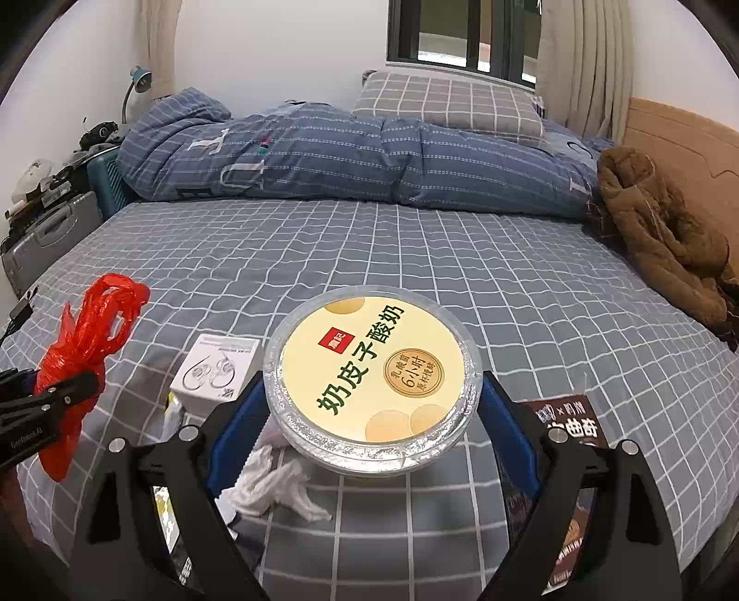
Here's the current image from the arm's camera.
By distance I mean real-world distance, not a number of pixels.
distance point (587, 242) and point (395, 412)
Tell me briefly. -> Just about 822 mm.
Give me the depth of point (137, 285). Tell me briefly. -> It's roughly 166 mm from the lens.
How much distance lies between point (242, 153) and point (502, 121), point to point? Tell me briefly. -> Somewhere around 735 mm.
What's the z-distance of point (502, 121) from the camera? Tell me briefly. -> It's about 650 mm away.
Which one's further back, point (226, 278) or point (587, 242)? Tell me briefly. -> Point (587, 242).
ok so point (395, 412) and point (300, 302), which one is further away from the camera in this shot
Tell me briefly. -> Point (300, 302), I'd say.
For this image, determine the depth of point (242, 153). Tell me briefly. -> 627 mm.
